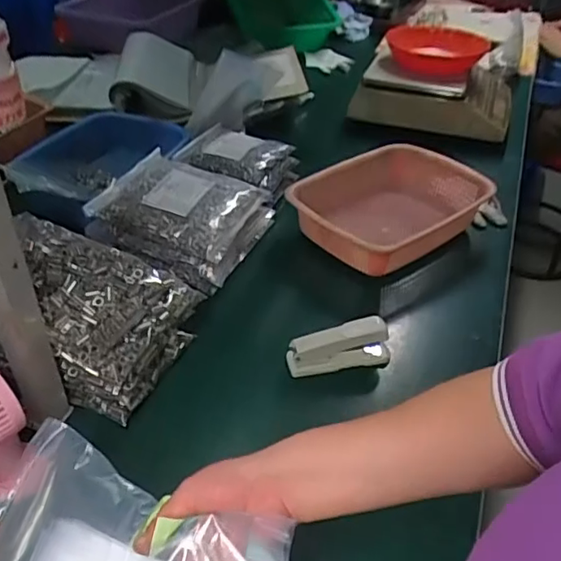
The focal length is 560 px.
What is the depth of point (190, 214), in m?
0.83
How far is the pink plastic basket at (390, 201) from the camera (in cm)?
91.8
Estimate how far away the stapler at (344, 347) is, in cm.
67.8
